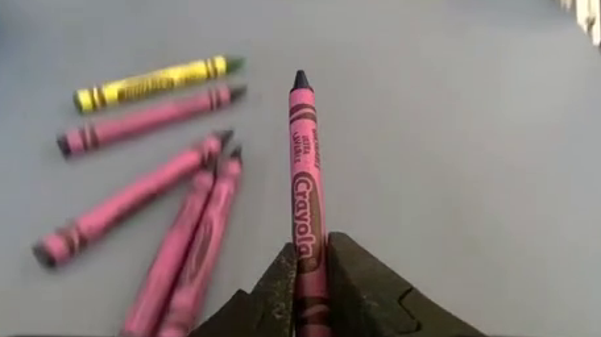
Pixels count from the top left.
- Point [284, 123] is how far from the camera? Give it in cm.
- 20.2 centimeters.
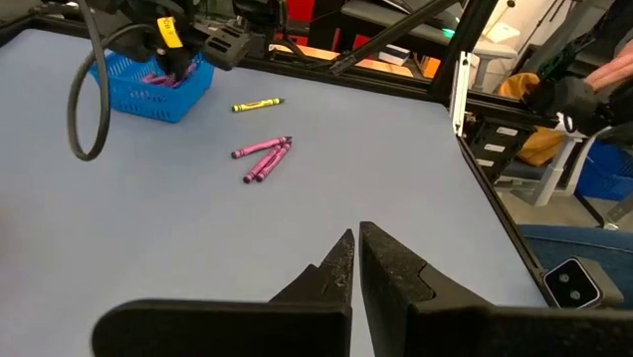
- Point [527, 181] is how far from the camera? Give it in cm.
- 119.1 centimeters.
